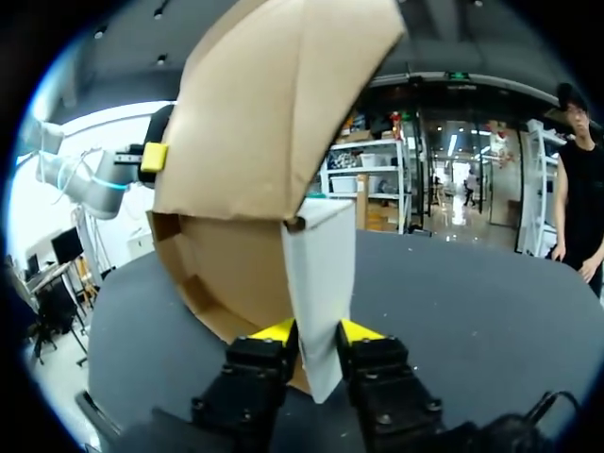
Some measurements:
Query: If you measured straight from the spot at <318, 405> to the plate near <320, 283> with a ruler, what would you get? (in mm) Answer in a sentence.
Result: Going straight from the spot at <318, 405> to the plate near <320, 283> covers 109 mm.
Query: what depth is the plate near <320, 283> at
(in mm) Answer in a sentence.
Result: The depth at the plate near <320, 283> is 81 mm.
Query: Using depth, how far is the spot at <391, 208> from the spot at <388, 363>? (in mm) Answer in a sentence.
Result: A straight line from the spot at <391, 208> to the spot at <388, 363> would be 2667 mm long.
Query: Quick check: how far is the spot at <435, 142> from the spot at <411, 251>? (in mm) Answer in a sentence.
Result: The segment joining the spot at <435, 142> and the spot at <411, 251> has a length of 5077 mm.
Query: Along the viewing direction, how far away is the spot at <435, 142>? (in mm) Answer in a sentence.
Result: The distance between the lens and the spot at <435, 142> is 3816 mm.
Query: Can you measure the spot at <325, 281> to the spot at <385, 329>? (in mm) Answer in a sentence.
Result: The spot at <325, 281> and the spot at <385, 329> sit about 144 mm from each other.
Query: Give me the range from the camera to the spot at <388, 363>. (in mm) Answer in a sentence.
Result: The photo places the spot at <388, 363> at a depth of 65 mm.
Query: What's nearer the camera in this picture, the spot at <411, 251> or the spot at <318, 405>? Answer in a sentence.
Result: Weighing the spot at <411, 251> against the spot at <318, 405> for camera distance, the nearer is the spot at <318, 405>.
